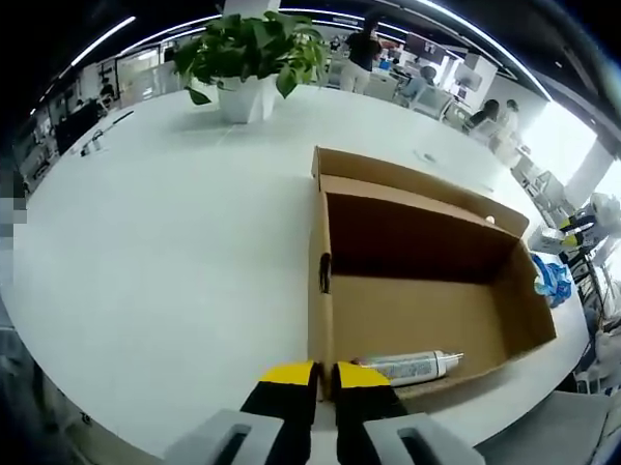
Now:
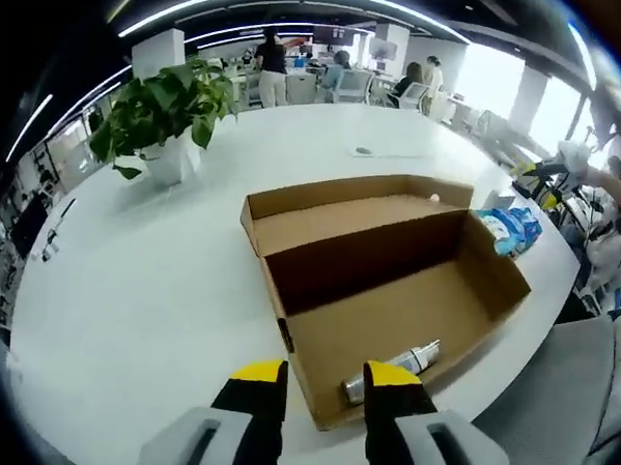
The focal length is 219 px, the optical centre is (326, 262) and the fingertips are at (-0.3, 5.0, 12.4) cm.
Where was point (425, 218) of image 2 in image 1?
[484, 227]
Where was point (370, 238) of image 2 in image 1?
[428, 225]
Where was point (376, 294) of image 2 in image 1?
[415, 286]
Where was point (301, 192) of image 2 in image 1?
[368, 164]
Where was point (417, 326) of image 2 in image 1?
[444, 332]
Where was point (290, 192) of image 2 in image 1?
[358, 160]
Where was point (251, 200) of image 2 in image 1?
[319, 151]
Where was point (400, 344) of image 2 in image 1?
[426, 341]
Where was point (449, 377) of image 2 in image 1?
[459, 396]
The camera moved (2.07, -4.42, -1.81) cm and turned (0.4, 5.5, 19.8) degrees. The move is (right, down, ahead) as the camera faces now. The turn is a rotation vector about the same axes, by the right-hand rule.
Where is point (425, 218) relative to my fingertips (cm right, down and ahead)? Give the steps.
In image 1: (484, 227)
Lens distortion: too large to triangulate
Estimated depth ≈ 24.7 cm
Right of the camera ≈ 12.2 cm
Down from the camera ≈ -5.5 cm
From the fingertips = (right, down, depth) - fingertips = (12.2, -5.5, 24.7) - (-0.3, 5.0, 12.4) = (12.5, -10.5, 12.3) cm
Between the fingers? no
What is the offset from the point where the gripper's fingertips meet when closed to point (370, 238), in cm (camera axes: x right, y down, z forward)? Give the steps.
In image 1: (428, 225)
Lens distortion: too large to triangulate
Estimated depth ≈ 23.4 cm
Right of the camera = (x - centre x) · depth / focal length = (370 - 326) · 23.4 / 219 = 4.7 cm
Down from the camera = (y - centre y) · depth / focal length = (238 - 262) · 23.4 / 219 = -2.6 cm
From the fingertips = (right, down, depth) - fingertips = (4.7, -2.6, 23.4) - (-0.3, 5.0, 12.4) = (5.0, -7.6, 11.0) cm
Between the fingers? no
